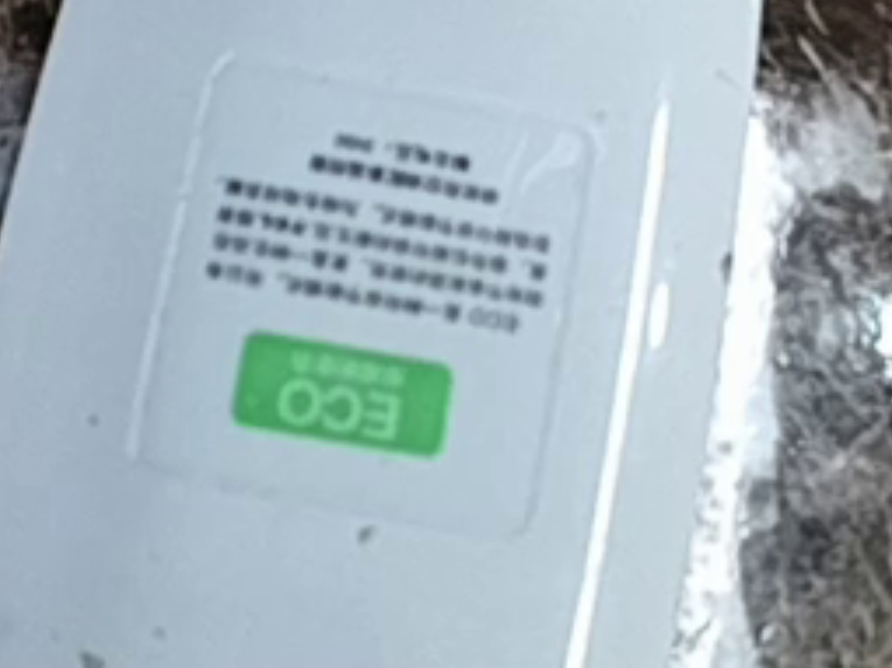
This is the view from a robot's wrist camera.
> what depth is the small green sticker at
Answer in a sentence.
I'd say 3 inches.
